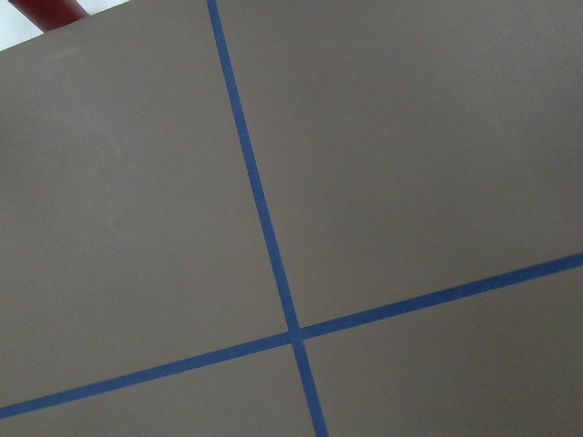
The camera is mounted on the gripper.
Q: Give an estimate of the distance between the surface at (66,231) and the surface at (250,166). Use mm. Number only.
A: 192
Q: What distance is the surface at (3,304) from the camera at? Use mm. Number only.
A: 408
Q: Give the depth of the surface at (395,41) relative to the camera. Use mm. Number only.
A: 394
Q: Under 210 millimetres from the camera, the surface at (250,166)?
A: no
